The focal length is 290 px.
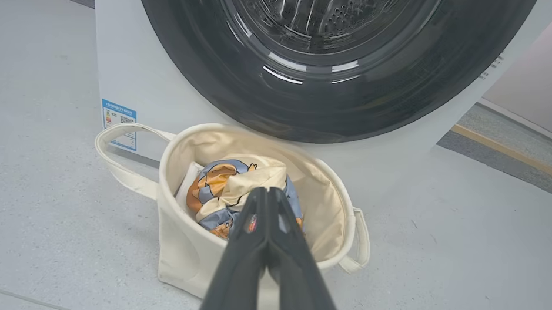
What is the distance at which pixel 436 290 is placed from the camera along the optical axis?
674 mm

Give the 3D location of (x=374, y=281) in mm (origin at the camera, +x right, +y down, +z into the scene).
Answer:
(223, 286, 634)

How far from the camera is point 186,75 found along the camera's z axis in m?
0.451

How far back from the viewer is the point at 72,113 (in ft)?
2.263

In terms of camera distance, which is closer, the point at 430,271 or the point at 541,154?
the point at 430,271

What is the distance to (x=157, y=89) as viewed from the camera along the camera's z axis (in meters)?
0.512

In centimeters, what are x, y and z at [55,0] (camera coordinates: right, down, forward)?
(-79.7, -56.0, 101.9)

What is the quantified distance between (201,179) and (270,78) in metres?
0.191

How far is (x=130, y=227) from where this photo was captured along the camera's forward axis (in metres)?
0.541

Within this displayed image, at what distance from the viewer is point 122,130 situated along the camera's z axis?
46.2cm

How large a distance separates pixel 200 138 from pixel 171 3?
0.213 metres

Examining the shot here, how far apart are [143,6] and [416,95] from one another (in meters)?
0.406

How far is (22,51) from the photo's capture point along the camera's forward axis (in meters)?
0.785

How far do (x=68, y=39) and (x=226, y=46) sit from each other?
29.70 inches

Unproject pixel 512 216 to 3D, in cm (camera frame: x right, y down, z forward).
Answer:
(87.8, 22.7, 102.6)

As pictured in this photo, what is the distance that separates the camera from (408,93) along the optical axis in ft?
1.387

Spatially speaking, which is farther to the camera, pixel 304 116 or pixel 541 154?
pixel 541 154

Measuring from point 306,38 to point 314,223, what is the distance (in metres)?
0.321

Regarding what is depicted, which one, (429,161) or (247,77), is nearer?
(247,77)

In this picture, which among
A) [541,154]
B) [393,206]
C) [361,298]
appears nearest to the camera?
[361,298]

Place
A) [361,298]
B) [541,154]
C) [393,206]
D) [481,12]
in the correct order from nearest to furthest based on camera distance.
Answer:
[481,12]
[361,298]
[393,206]
[541,154]

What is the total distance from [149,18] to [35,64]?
60.3cm

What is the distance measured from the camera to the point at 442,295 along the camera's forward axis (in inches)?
26.36
